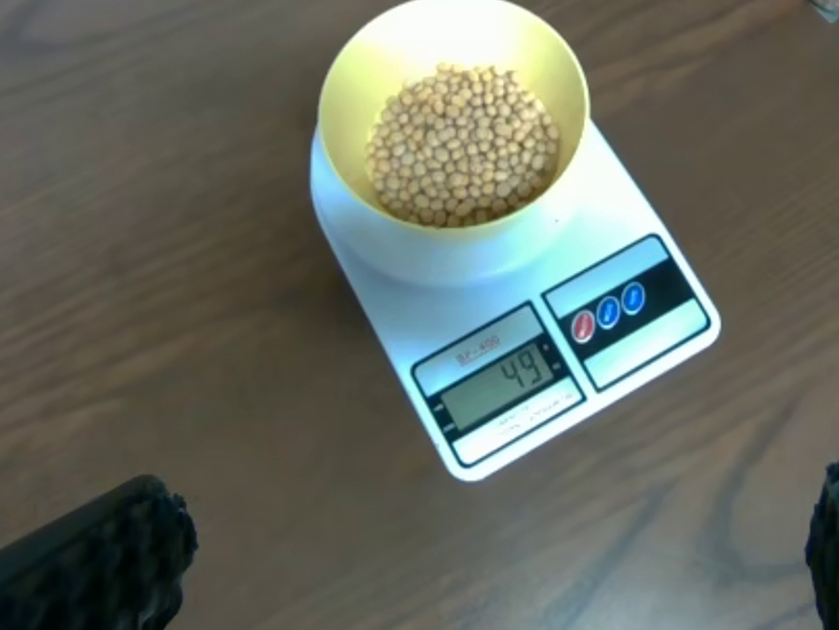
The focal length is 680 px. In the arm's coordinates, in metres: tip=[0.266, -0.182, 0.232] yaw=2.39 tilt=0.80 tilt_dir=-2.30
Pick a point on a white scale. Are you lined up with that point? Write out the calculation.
White scale: pixel (523, 349)
Spot straight below the gripper: (509, 523)
Gap right in the image ≈ 0.006 m
Gap up in the image ≈ 0.080 m
Image right, in the arm's axes = (cos(yaw), sin(yaw)) = (cos(2.39), sin(2.39)) = (-0.731, 0.683)
Image up, in the arm's axes = (-sin(yaw), cos(yaw)) = (-0.683, -0.731)
Move = gap right × image right + gap up × image up = 0.006 × (-0.731, 0.683) + 0.080 × (-0.683, -0.731) = (-0.059, -0.054) m
Goal = tip + move = (0.266, -0.182) + (-0.059, -0.054) = (0.207, -0.236) m
Distance to move = √((-0.059)² + (-0.054)²) = 0.080 m
Lined up (within 0.02 m)? 0.080 ≥ 0.02, so no
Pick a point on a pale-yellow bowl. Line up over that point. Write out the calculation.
Pale-yellow bowl: pixel (467, 30)
Spot straight below the gripper: (509, 523)
Gap right in the image ≈ -0.021 m
Gap up in the image ≈ 0.225 m
Image right, in the arm's axes = (cos(yaw), sin(yaw)) = (cos(2.39), sin(2.39)) = (-0.731, 0.683)
Image up, in the arm's axes = (-sin(yaw), cos(yaw)) = (-0.683, -0.731)
Move = gap right × image right + gap up × image up = -0.021 × (-0.731, 0.683) + 0.225 × (-0.683, -0.731) = (-0.138, -0.179) m
Goal = tip + move = (0.266, -0.182) + (-0.138, -0.179) = (0.128, -0.361) m
Distance to move = √((-0.138)² + (-0.179)²) = 0.226 m
Lined up before the move (within 0.02 m)? 0.226 ≥ 0.02, so no
